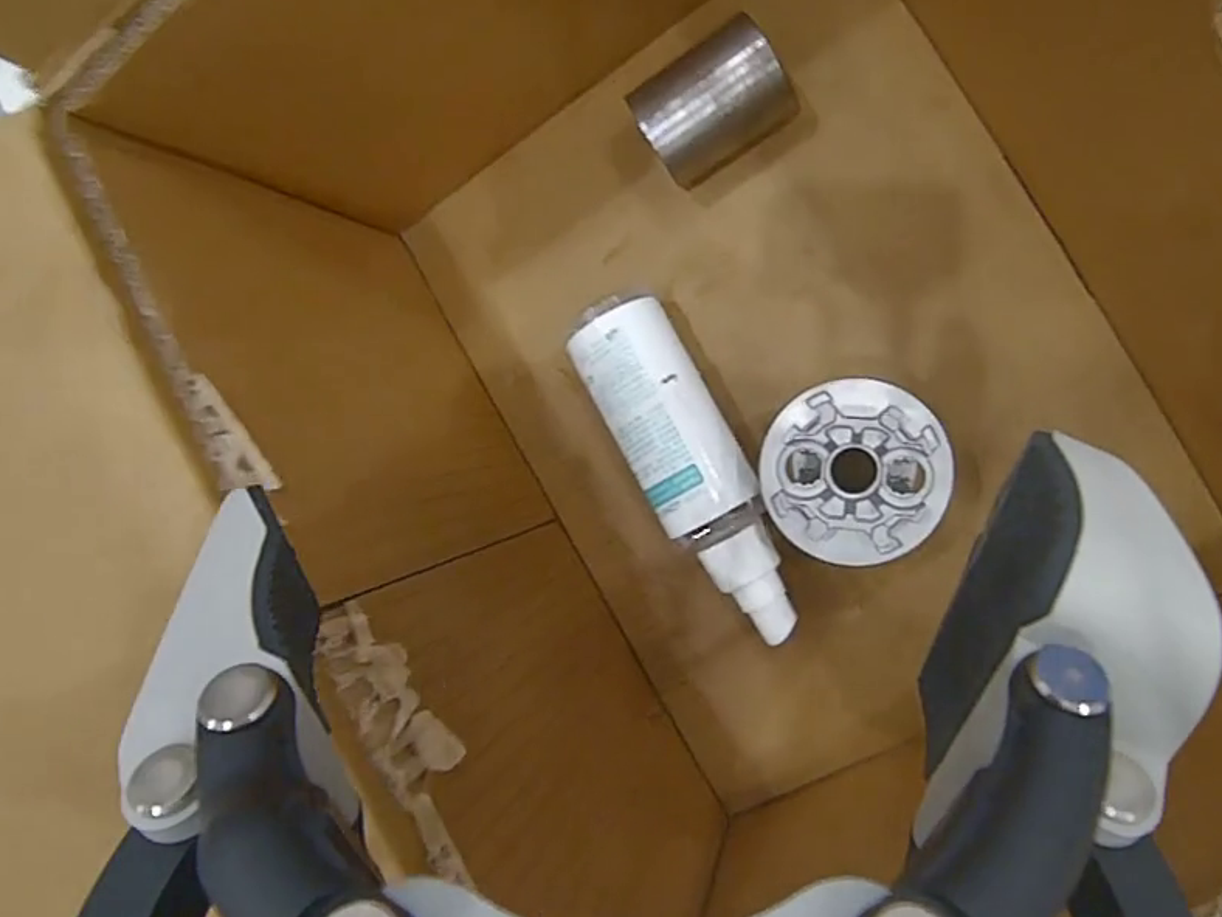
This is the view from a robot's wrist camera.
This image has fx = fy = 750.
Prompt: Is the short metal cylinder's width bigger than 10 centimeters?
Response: no

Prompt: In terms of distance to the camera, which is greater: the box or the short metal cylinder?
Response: the short metal cylinder

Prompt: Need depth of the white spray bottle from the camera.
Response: approximately 26.6 centimeters

